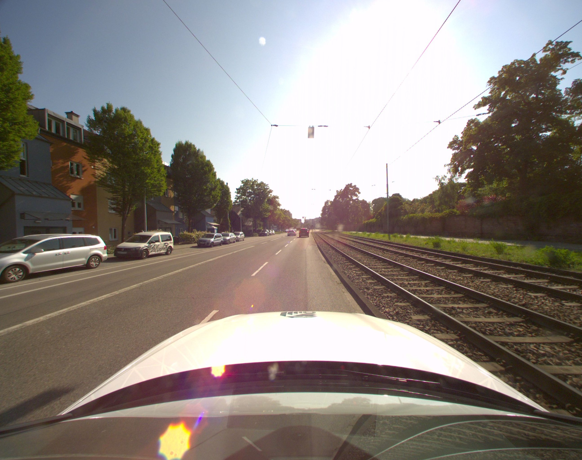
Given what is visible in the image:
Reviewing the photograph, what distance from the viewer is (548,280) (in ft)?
19.2

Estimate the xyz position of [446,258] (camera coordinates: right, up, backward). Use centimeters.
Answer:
(717, -138, -1033)

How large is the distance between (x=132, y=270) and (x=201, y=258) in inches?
127

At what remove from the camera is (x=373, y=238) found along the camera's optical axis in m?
24.8

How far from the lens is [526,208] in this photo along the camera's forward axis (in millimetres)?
14593

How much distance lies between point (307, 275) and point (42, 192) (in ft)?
60.7

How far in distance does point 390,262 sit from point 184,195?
2615cm

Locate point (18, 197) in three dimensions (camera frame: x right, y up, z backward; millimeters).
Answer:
(-15991, 1763, -12607)

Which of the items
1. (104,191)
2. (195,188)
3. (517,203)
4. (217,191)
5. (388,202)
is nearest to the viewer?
(517,203)

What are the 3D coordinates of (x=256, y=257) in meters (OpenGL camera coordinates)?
(-2.17, -1.57, -12.20)

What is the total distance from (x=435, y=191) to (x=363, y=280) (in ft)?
156

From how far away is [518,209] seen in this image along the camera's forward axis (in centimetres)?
1510

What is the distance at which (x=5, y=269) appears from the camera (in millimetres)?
7865

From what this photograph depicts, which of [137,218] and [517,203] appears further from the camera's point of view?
[137,218]

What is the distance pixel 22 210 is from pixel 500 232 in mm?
32297

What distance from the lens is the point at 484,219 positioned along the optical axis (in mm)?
18356

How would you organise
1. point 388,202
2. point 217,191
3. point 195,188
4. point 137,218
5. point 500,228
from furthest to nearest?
1. point 388,202
2. point 217,191
3. point 195,188
4. point 137,218
5. point 500,228

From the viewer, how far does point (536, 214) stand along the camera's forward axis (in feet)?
46.4

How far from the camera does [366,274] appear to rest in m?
7.19

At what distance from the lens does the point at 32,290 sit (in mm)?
6461

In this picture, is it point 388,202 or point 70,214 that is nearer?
point 70,214

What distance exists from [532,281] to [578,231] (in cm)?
1154

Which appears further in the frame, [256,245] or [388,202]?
[388,202]
